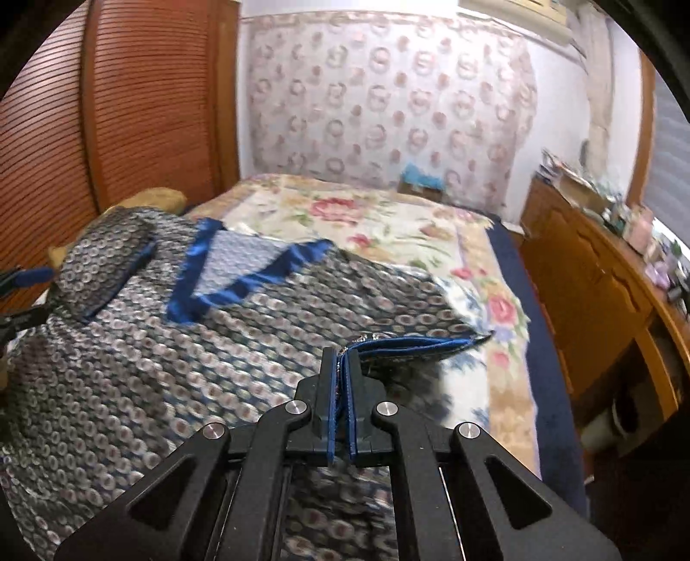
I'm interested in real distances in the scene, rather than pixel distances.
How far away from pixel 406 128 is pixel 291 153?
93.5cm

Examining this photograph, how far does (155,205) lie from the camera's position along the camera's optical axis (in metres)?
0.406

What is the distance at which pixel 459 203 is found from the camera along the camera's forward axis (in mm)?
1803

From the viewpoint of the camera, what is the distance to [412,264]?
83.5 cm

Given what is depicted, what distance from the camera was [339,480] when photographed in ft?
0.465

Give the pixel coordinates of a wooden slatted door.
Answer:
(65, 129)

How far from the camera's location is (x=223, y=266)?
324 mm

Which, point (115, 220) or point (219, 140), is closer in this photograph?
point (115, 220)

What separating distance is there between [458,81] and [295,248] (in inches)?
73.76

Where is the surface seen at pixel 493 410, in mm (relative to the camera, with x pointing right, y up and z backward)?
(313, -255, -430)

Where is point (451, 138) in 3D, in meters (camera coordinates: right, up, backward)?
(0.802, 1.052, -1.563)

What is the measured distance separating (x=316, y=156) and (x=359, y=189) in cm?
82.8

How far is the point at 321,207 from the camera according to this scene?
3.777 feet

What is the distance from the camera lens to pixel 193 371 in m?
0.198

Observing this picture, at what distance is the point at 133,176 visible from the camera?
28.67 inches

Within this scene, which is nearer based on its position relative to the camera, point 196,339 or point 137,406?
point 137,406

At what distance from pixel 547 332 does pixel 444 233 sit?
0.588m

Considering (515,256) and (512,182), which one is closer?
(515,256)
